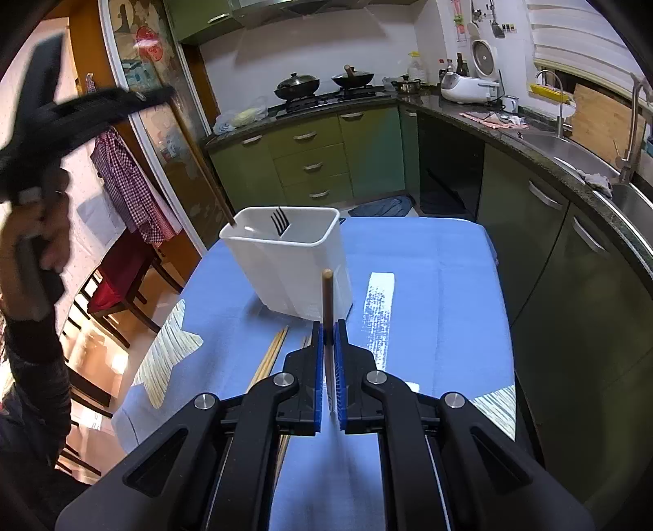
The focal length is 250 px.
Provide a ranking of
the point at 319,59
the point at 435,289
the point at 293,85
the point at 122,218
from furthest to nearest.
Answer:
the point at 319,59, the point at 293,85, the point at 122,218, the point at 435,289

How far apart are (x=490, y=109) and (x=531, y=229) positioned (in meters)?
0.78

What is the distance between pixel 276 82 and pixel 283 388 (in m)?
2.13

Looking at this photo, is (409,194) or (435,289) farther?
(409,194)

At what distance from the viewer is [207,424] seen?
0.183 ft

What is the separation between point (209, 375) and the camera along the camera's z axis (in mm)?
329

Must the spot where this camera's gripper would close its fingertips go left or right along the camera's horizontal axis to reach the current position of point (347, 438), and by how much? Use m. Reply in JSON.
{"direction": "right", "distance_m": 0.026}

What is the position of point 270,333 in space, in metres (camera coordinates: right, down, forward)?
(-0.080, 0.097, 0.364)

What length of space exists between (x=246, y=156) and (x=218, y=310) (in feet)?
4.45

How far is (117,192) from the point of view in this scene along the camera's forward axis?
852 millimetres

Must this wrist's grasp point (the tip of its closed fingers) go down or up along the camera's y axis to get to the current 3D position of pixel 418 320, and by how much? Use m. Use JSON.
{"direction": "down", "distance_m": 0.034}

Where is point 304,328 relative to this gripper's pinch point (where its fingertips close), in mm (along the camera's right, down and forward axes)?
(-30, 49, 230)

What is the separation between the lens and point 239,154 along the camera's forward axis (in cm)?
145.0

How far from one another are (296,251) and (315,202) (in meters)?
1.61

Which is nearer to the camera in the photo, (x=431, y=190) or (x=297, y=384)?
(x=297, y=384)

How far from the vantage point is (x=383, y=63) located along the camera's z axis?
4.842ft

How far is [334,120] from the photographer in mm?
1363

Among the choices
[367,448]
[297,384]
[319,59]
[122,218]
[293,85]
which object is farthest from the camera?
[319,59]

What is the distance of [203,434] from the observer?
52mm

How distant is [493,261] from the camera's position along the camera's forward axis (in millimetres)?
361

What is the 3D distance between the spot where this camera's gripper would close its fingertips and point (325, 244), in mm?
128

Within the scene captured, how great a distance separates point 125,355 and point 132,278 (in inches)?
27.25

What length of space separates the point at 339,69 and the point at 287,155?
2.976 ft

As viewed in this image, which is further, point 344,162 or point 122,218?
point 344,162

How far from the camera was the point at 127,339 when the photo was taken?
1417 mm

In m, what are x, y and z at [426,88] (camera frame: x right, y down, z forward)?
(0.791, -1.393, 1.452)

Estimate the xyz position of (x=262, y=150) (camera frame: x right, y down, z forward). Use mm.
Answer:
(-398, -767, 1455)
